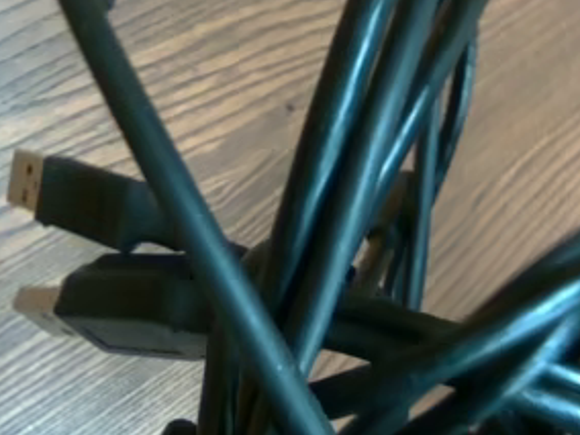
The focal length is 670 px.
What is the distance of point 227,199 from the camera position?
0.32 m

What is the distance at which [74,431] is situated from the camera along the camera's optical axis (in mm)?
273

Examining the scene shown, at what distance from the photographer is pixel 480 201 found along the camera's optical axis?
43.9cm

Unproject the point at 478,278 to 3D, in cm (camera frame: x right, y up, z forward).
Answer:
(12.0, -3.9, 43.6)

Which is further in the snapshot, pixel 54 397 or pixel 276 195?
pixel 276 195

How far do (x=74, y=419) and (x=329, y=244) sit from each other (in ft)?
0.76

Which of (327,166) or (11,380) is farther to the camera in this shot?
(11,380)

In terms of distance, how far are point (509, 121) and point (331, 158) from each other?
41.0cm

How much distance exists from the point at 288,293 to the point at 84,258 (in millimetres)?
214

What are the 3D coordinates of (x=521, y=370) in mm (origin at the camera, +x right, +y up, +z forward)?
(30, -20, 89)

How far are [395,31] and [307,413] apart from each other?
47 millimetres

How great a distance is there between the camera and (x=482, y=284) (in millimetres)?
438

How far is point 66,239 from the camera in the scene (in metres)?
0.27

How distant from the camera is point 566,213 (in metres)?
0.50

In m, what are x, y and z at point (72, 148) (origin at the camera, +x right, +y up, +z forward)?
(-0.092, 0.029, 0.276)

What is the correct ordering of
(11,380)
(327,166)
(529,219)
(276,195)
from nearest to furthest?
(327,166), (11,380), (276,195), (529,219)

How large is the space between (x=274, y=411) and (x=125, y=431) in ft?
0.77

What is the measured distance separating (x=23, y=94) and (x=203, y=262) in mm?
221

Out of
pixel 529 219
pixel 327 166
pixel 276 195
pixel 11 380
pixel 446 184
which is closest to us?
pixel 327 166

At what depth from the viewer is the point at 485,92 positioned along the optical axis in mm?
445

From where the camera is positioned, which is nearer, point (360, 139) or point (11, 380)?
point (360, 139)

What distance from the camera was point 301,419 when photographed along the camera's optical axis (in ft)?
0.24

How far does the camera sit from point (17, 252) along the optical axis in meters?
0.26
